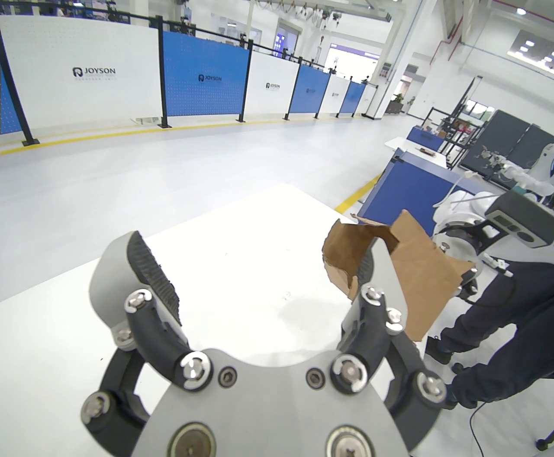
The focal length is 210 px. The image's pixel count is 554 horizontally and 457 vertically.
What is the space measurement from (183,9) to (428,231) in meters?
5.212

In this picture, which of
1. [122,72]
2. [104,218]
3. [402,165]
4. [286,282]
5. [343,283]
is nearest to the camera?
[343,283]

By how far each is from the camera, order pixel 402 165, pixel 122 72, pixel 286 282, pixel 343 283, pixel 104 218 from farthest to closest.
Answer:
pixel 122 72
pixel 104 218
pixel 402 165
pixel 286 282
pixel 343 283

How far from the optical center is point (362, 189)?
2.537 m

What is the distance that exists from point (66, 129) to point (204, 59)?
5.816ft

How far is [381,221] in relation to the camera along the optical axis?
1151 millimetres

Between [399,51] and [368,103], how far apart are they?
140.7 cm

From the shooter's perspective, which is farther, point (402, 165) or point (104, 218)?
point (104, 218)

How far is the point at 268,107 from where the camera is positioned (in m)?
3.730

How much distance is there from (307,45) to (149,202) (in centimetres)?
671.2

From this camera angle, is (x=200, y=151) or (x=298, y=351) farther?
(x=200, y=151)

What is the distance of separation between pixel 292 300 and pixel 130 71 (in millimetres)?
2813

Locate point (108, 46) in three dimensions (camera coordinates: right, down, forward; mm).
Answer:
(-1503, -1750, 1757)

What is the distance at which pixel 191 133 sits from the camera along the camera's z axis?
2.663m

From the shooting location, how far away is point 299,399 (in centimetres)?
5.4

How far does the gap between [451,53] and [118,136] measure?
25.849 feet

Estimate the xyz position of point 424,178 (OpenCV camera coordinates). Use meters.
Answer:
(0.736, -0.259, 0.955)

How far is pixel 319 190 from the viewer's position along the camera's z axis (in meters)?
2.257

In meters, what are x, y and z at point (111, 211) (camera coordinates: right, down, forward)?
(-1.084, -0.145, 1.380)

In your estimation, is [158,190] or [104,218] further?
[158,190]

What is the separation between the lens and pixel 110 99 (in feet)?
6.614

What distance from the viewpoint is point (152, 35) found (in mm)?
1966

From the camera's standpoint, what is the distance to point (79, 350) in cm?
28.3
